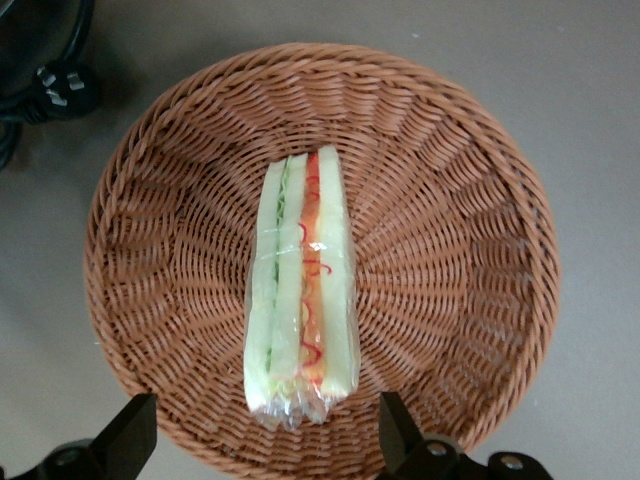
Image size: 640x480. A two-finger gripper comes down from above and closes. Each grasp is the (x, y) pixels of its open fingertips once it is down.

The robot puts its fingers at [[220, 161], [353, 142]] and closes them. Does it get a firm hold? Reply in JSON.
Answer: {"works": false, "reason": "slips"}

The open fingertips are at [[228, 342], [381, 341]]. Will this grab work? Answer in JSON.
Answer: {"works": true}

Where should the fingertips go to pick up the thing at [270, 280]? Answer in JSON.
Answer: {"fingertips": [[231, 334], [371, 318]]}

